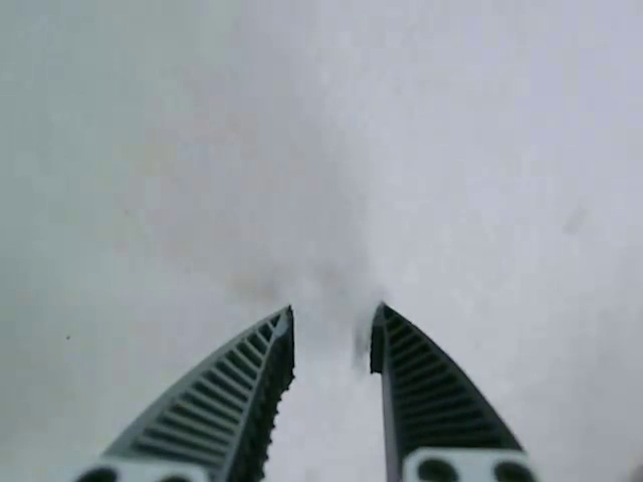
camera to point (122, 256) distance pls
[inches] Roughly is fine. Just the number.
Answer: 5
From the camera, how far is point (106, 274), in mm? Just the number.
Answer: 130
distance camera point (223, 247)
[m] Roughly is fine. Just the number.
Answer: 0.13
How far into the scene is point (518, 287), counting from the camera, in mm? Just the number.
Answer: 139
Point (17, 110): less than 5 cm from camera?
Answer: no
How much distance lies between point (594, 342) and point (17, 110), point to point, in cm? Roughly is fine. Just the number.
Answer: 18
